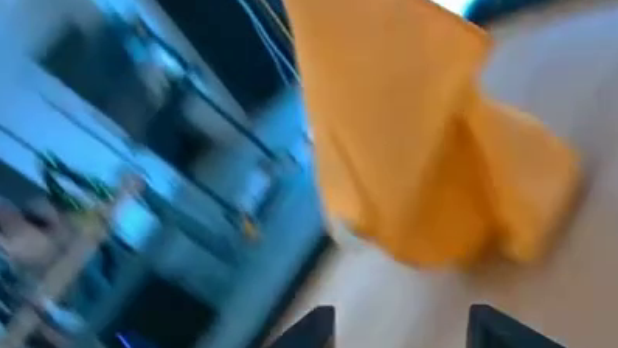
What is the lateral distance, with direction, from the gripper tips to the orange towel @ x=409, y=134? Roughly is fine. Right 3 cm.
